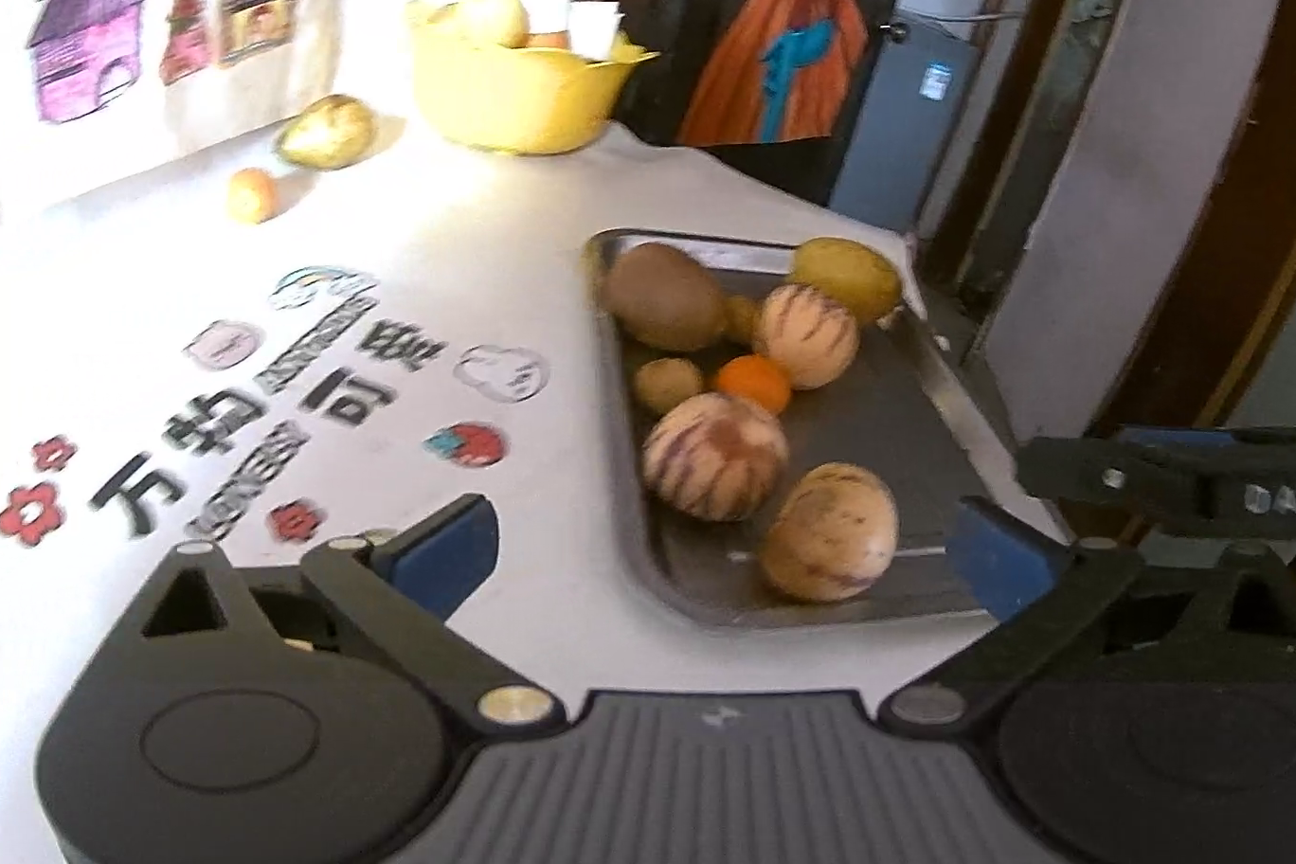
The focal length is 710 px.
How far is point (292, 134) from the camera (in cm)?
39.8
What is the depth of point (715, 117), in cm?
106.4
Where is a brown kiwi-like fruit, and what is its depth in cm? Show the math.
Pixel: (664, 296)
Edge pixels: (612, 263), (720, 337)
Apparent span = sqrt((720 - 612)^2 + (337 - 263)^2) = 131 px
Physical span: about 6.6 cm
Distance from the camera = focal length * physical span / apparent span = 710 * 6.6 / 131 = 35.8 cm
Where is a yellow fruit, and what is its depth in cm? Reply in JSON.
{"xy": [849, 277], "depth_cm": 39.3}
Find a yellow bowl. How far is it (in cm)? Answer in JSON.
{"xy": [517, 92], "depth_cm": 48.5}
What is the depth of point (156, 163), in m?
0.291
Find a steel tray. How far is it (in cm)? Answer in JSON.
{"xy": [944, 423], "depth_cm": 36.1}
